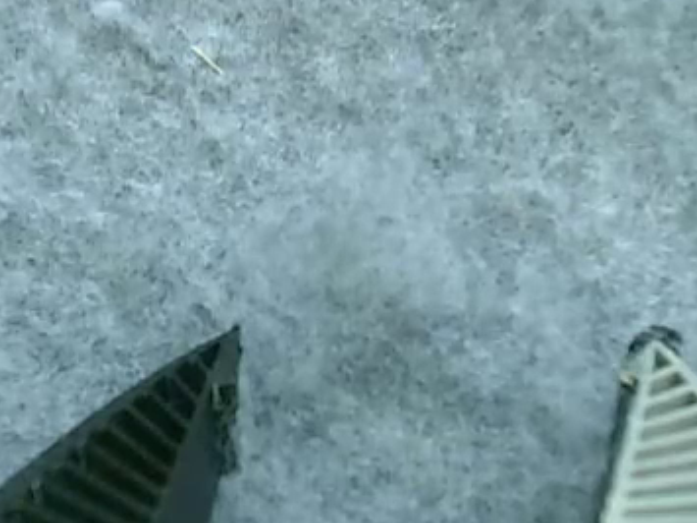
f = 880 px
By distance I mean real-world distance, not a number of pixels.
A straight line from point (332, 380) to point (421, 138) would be 0.04 m long.
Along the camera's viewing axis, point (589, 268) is 0.13 m out.
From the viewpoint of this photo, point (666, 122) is 0.13 m away.
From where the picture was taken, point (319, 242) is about 0.13 m away.
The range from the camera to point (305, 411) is 0.13 m.
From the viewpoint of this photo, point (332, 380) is 0.13 m away.
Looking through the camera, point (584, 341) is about 0.13 m away.
